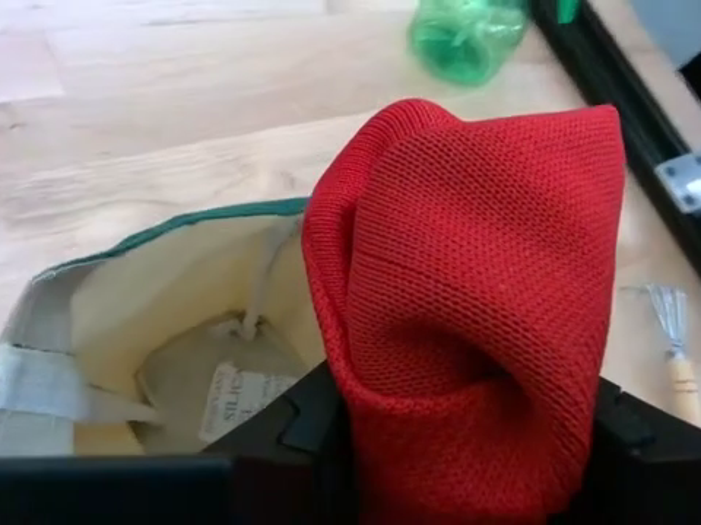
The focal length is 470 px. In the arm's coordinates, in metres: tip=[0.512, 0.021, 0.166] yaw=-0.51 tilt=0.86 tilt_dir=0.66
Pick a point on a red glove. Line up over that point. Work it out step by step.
Red glove: at (470, 277)
Where the gripper would land: (430, 349)
Error right in the picture ≈ -0.017 m, after correcting for the viewing angle (in raw pixels, the point is right of the landing spot)
Error up in the picture ≈ -0.002 m
Picture right, in the arm's axes = (cos(yaw), sin(yaw)) = (cos(-0.51), sin(-0.51)) = (0.873, -0.488)
Picture up, in the arm's axes = (-sin(yaw), cos(yaw)) = (0.488, 0.873)
Move = error right × picture right + error up × picture up = -0.017 × (0.873, -0.488) + (-0.002) × (0.488, 0.873) = (-0.016, 0.007) m
New position = tip + move = (0.512, 0.021) + (-0.016, 0.007) = (0.496, 0.028) m
Length of the move = √((-0.016)² + 0.007²) = 0.017 m
Lined up already (within 0.02 m)? 0.017 < 0.02, so yes
